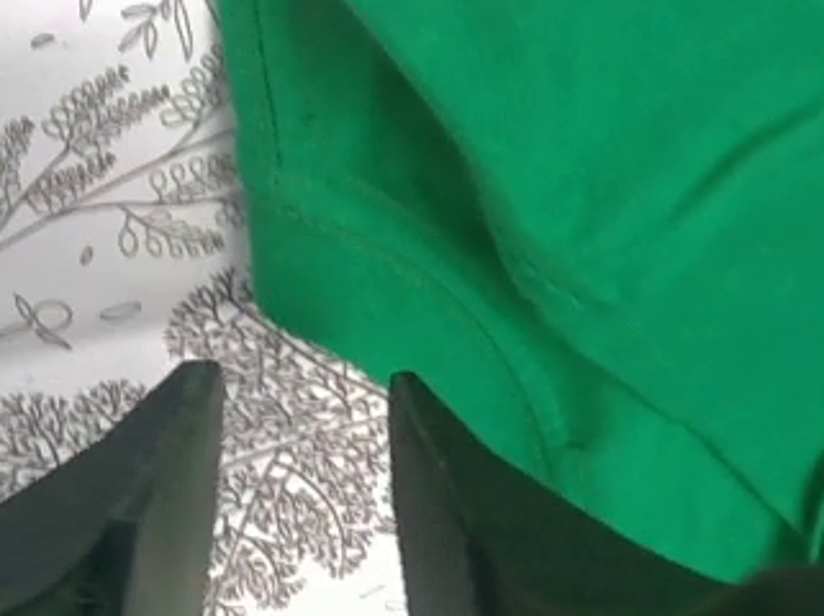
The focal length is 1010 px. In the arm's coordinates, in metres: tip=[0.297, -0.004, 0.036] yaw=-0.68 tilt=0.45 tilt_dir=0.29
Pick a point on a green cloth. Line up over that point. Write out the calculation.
Green cloth: pixel (689, 83)
Going straight down, the gripper lands at: (268, 321)
Gap right in the image ≈ 0.062 m
Gap up in the image ≈ 0.040 m
Image right, in the arm's axes = (cos(yaw), sin(yaw)) = (cos(-0.68), sin(-0.68)) = (0.778, -0.629)
Image up, in the arm's axes = (-sin(yaw), cos(yaw)) = (0.629, 0.778)
Move = gap right × image right + gap up × image up = 0.062 × (0.778, -0.629) + 0.040 × (0.629, 0.778) = (0.073, -0.008) m
Target = tip + move = (0.297, -0.004) + (0.073, -0.008) = (0.370, -0.012) m
Distance to move = √(0.073² + (-0.008)²) = 0.073 m
Lined up before the move (within 0.02 m)? 0.073 ≥ 0.02, so no
